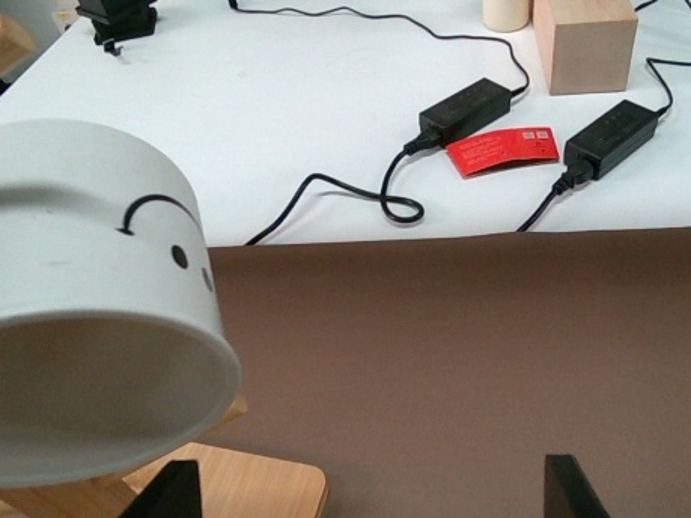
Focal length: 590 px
**Estimate how much forward motion is left before the fingertips come level with the white cup seen at (82, 357).**
4.3cm

**Does the white cup seen at (82, 357) lie on the left-hand or right-hand side of the gripper?**
Left

**Determine, in the wrist camera frame, whether the TCP must shift up or down to point straight at the white cup seen at (82, 357).**
Up

